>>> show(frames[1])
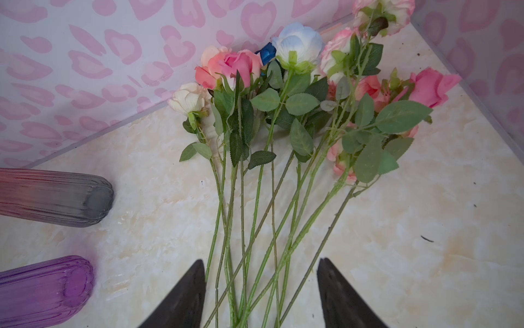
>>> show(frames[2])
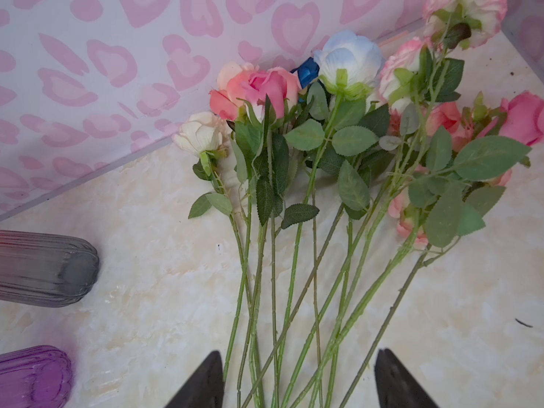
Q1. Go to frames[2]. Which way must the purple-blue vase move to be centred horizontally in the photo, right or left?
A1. right

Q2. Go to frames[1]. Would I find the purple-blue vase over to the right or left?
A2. left

